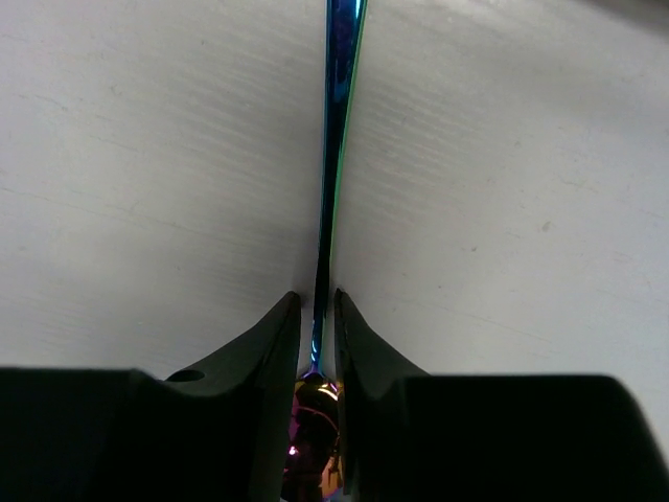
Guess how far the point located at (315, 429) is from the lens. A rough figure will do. ~154 mm
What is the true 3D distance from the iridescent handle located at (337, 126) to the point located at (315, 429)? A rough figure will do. ~109 mm
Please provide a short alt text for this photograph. An iridescent metal utensil lies on a pale surface beneath black gripper fingers.
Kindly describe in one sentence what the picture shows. The picture shows a shiny, spoon-like utensil with a blue-green handle and a gold and purple end, seen between two black gripper fingers over a pale, lightly marked surface.
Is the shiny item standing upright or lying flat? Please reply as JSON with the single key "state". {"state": "lying flat"}
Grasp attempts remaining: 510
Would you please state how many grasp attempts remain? 510 grasp attempts
